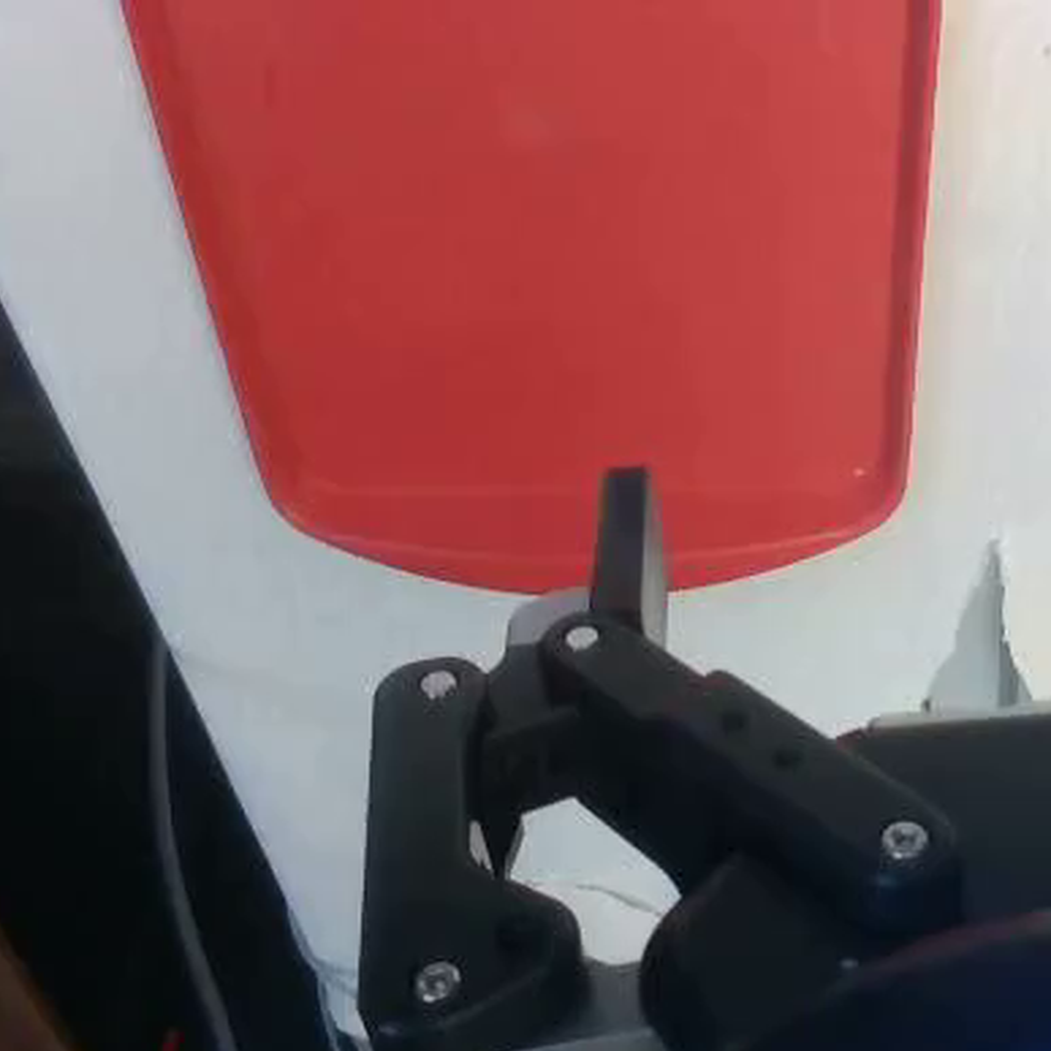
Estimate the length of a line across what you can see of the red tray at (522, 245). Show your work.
Real span ~ 25.8 cm
Edges: (210, 296), (916, 296)
Span in pixels = 916 - 210 = 706 px
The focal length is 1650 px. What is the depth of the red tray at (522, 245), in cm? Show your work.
Depth = focal length * real span / span in pixels = 1650 * 25.8 / 706 = 60.3 cm
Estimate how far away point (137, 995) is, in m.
1.25
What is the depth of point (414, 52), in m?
0.55
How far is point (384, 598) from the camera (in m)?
0.73
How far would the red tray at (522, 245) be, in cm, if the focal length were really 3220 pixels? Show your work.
Depth = focal length * real span / span in pixels = 3220 * 25.8 / 706 = 117.7 cm
